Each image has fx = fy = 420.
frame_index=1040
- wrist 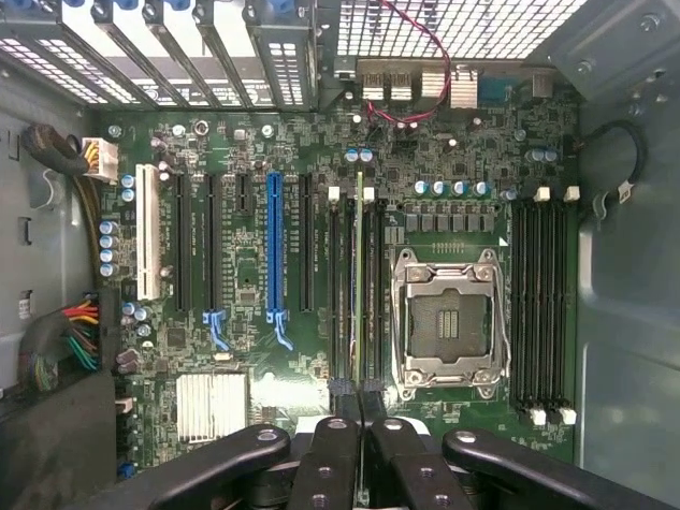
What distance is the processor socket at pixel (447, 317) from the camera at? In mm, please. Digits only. 285
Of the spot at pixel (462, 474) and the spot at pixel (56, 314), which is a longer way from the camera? spot at pixel (56, 314)
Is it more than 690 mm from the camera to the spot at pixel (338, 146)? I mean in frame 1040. no
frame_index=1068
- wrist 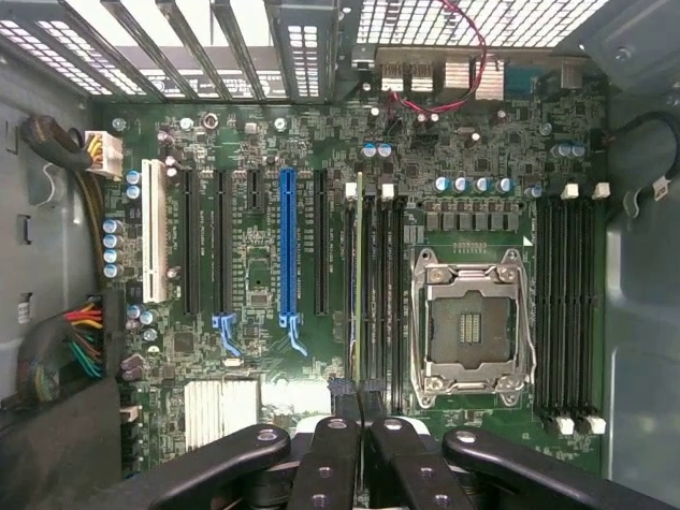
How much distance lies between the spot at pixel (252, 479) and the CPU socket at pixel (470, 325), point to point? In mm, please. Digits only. 206
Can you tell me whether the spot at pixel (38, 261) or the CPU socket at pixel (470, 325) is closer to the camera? spot at pixel (38, 261)
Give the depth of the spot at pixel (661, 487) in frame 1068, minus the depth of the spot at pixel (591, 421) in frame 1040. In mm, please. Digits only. -46
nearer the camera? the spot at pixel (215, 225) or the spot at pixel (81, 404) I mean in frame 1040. spot at pixel (81, 404)
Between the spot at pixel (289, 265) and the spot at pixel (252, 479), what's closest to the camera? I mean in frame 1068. spot at pixel (252, 479)
